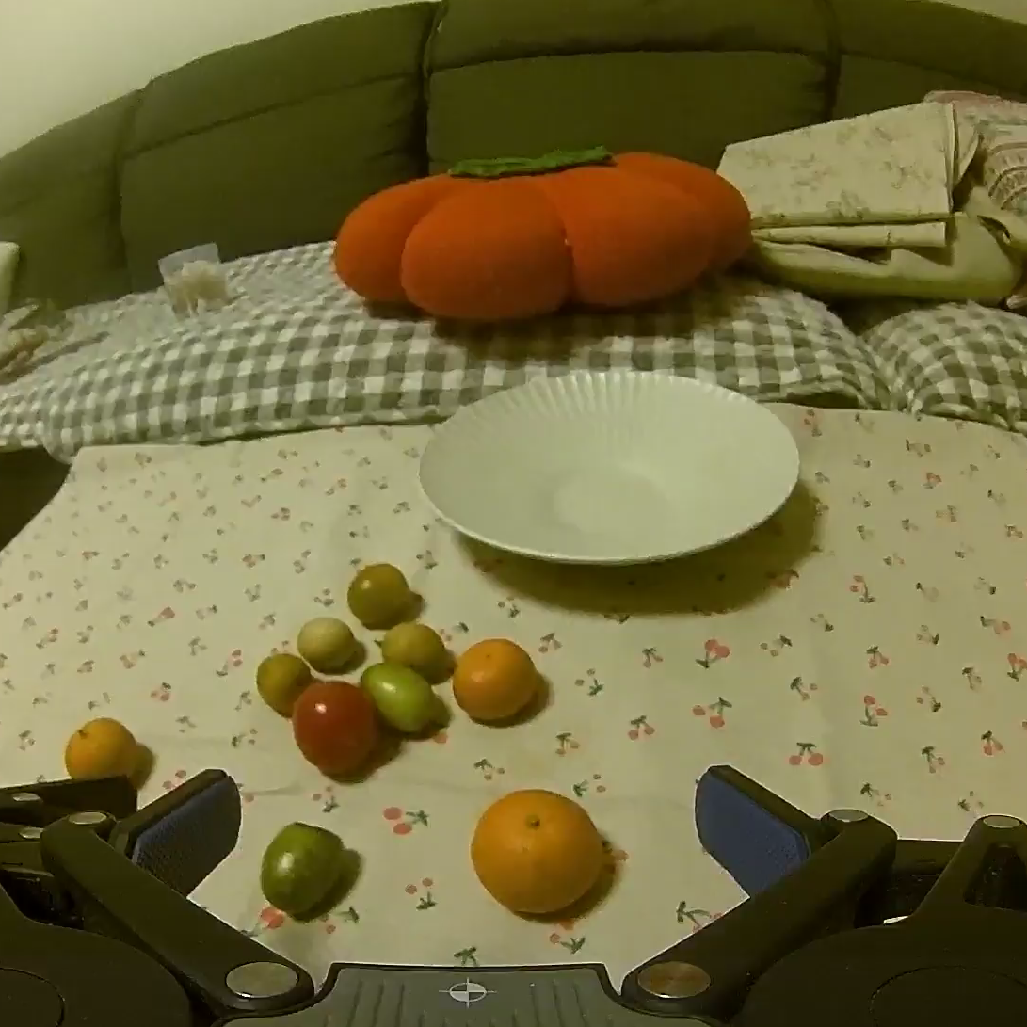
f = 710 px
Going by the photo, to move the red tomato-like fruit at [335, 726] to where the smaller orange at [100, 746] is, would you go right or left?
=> Left
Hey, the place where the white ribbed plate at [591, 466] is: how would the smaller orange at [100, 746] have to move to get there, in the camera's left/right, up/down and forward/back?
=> Right 24.2 cm / up 15.1 cm / forward 14.6 cm
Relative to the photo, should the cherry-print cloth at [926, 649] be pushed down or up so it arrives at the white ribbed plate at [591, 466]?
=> Up
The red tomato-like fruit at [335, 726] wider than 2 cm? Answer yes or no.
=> Yes
